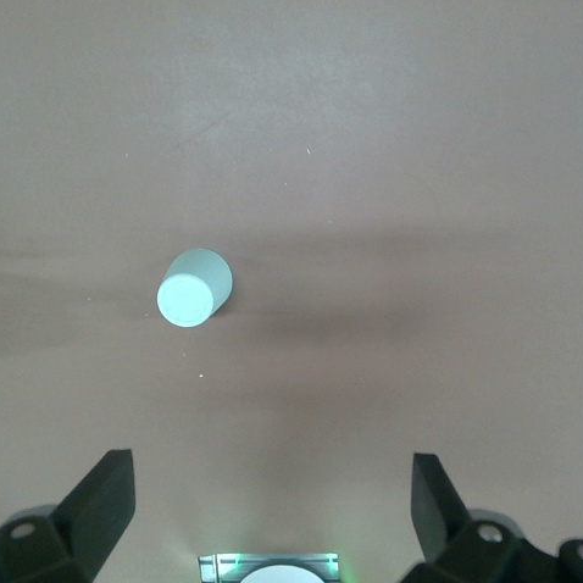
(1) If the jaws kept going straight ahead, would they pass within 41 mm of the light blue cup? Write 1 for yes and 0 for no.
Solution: 0
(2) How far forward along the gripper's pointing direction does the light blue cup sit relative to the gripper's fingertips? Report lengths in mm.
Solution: 304
